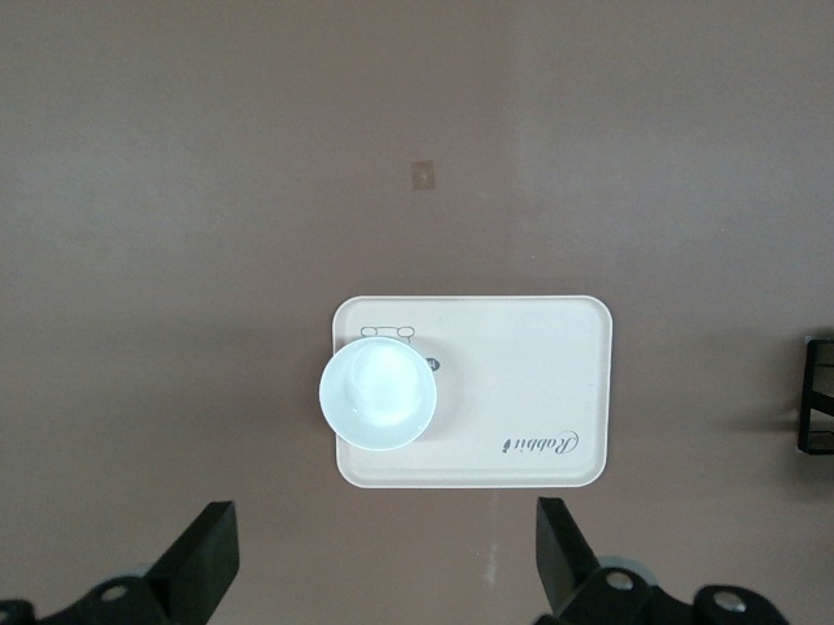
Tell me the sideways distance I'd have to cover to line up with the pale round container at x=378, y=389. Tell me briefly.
Probably 37 mm left.
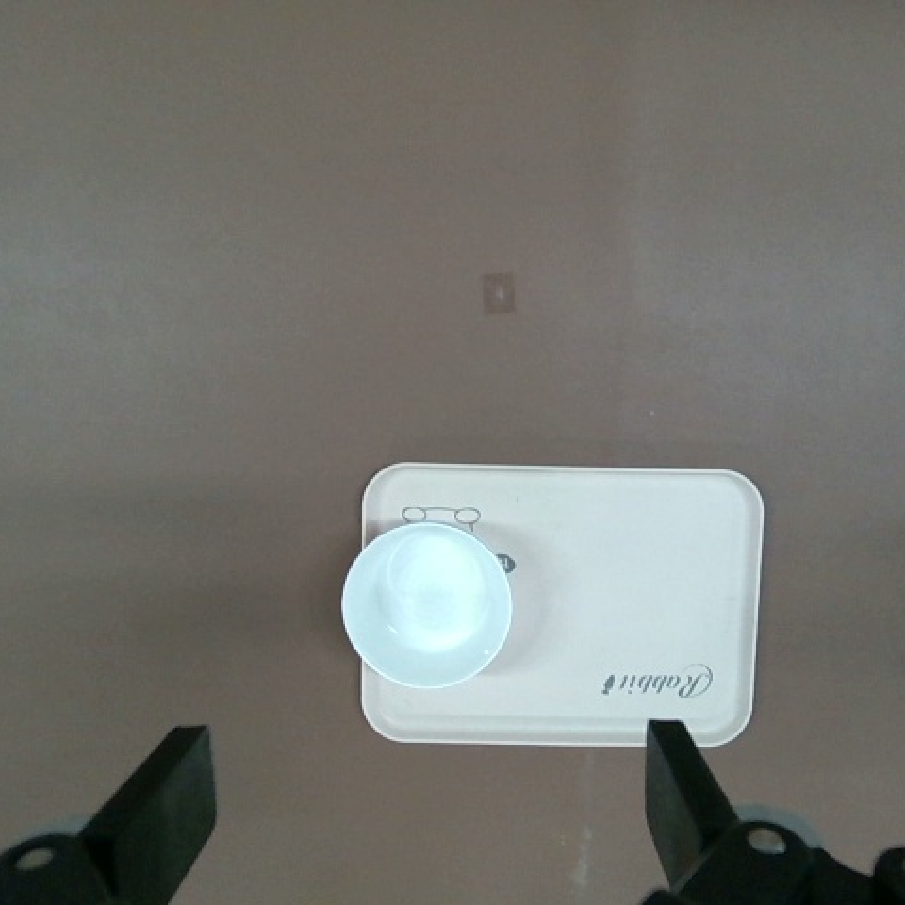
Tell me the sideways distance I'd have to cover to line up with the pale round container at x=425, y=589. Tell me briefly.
Probably 31 mm left.
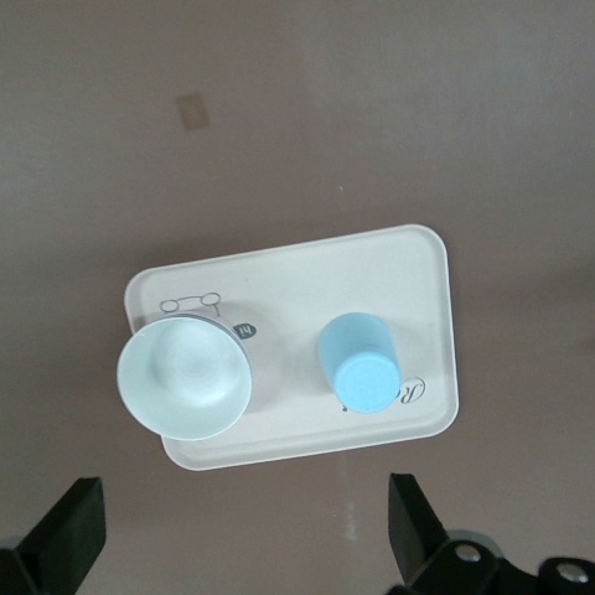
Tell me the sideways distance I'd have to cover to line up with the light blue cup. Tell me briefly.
Probably 73 mm right.
